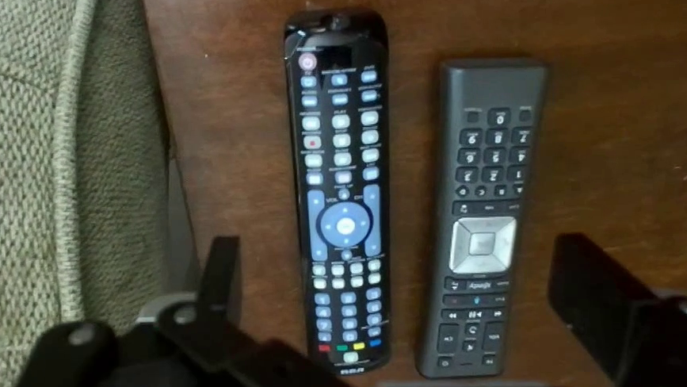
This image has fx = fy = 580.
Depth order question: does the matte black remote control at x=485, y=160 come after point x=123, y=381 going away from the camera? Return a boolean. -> true
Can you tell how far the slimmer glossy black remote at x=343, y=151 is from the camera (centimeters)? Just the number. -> 28.3
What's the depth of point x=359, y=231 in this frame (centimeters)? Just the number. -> 30.2
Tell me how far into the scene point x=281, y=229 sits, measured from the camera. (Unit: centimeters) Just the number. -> 33.0
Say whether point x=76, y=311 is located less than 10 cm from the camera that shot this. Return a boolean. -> false
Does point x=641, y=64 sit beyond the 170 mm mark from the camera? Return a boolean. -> true
